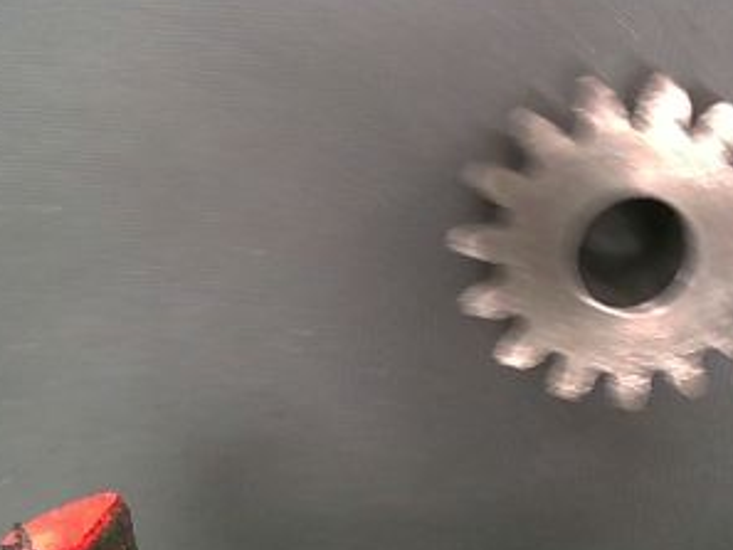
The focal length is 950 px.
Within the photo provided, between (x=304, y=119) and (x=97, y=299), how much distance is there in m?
0.043

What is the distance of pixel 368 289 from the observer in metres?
0.147

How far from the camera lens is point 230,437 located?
0.517 feet

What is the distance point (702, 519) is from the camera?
0.501ft

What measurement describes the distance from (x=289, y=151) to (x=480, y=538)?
7.1 centimetres

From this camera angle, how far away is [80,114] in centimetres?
14.3

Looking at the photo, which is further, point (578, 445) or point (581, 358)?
point (578, 445)

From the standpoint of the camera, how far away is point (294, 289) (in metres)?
0.148

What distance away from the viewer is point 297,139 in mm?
140

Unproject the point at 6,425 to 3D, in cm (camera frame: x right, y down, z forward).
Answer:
(-5.7, 2.4, 16.0)

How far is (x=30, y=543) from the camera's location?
0.090m

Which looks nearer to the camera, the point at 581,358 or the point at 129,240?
the point at 581,358

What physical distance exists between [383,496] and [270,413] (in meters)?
0.023

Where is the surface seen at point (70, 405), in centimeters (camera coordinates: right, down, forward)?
(-4.6, 2.1, 15.8)

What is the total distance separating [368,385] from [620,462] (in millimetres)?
43

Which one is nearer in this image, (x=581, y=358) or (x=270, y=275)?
(x=581, y=358)

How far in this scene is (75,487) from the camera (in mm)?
163

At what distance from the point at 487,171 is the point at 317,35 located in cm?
3.7

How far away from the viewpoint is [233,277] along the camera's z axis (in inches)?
5.85

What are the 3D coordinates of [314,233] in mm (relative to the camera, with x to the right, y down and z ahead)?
(-7, -6, 145)

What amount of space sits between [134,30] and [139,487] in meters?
0.073
